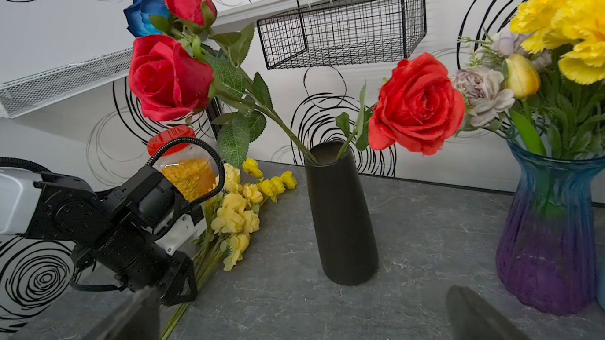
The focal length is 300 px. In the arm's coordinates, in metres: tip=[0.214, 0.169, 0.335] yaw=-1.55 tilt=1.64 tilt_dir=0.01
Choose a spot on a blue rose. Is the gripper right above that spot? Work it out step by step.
Blue rose: pixel (149, 4)
Spot straight below the gripper: below the image
Offset right in the image ≈ -0.161 m
Offset up in the image ≈ 0.299 m
Image right, in the arm's axes = (cos(yaw), sin(yaw)) = (cos(-1.55), sin(-1.55)) = (0.021, -1.000)
Image up, in the arm's axes = (-sin(yaw), cos(yaw)) = (1.000, 0.021)
Move = offset right · image right + offset up · image up = -0.161 · (0.021, -1.000) + 0.299 · (1.000, 0.021) = (0.296, 0.167) m
Target = tip + move = (0.214, 0.169) + (0.296, 0.167) = (0.510, 0.336) m
Distance to move = √(0.296² + 0.167²) = 0.340 m
Lined up (within 0.02 m)? 0.340 ≥ 0.02, so no
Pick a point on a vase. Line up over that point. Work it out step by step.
Vase: pixel (337, 198)
Spot straight below the gripper: below the image
Offset right in the image ≈ 0.014 m
Offset up in the image ≈ 0.290 m
Image right, in the arm's axes = (cos(yaw), sin(yaw)) = (cos(-1.55), sin(-1.55)) = (0.021, -1.000)
Image up, in the arm's axes = (-sin(yaw), cos(yaw)) = (1.000, 0.021)
Move = offset right · image right + offset up · image up = 0.014 · (0.021, -1.000) + 0.290 · (1.000, 0.021) = (0.290, -0.008) m
Target = tip + move = (0.214, 0.169) + (0.290, -0.008) = (0.504, 0.161) m
Distance to move = √(0.290² + (-0.008)²) = 0.290 m
Lined up to begin with (within 0.02 m)? 0.290 ≥ 0.02, so no
